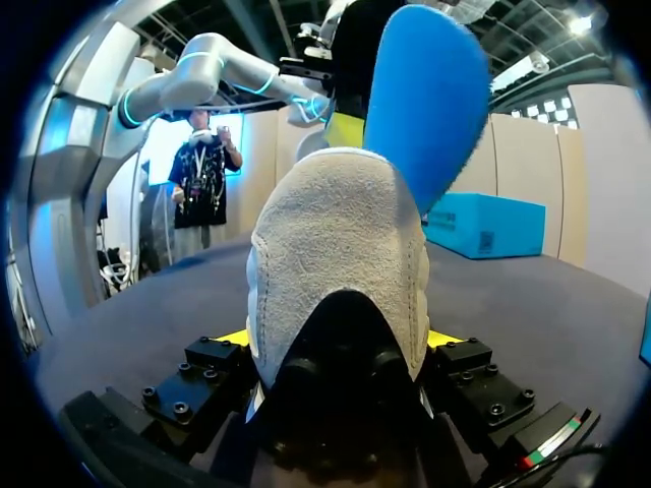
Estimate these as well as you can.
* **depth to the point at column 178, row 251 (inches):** 48.1
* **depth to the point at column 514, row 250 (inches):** 15.6
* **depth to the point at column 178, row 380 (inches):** 1.9
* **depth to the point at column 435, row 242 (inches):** 22.1
